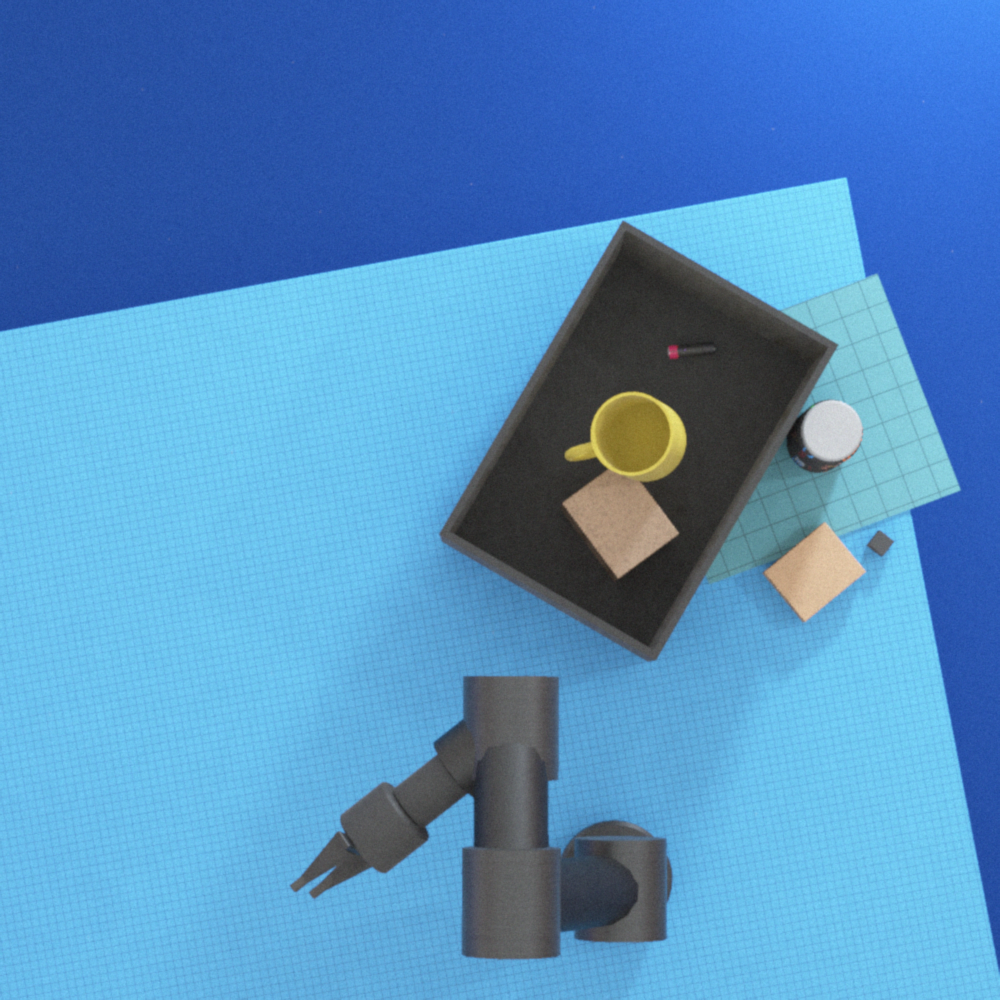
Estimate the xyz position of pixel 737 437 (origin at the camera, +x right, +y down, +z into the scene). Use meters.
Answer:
(0.260, -0.068, 3.345)

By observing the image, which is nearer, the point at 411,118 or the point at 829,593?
the point at 829,593

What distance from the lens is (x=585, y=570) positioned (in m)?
3.336

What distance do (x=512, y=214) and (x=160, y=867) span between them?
3.565 ft

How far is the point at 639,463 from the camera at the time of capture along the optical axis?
10.613 ft

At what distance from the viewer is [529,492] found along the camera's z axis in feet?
10.962

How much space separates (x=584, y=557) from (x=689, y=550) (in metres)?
0.115

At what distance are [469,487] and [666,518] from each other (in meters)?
0.221

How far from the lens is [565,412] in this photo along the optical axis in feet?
10.979

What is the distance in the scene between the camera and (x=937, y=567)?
3.957 meters

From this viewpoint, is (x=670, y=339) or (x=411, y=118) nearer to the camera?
(x=670, y=339)

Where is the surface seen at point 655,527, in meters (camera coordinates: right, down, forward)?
(0.165, 0.029, 3.240)

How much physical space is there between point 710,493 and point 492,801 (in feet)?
1.774

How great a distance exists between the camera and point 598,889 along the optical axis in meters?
3.018

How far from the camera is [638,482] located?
324.3 centimetres

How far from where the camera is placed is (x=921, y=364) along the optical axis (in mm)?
3973
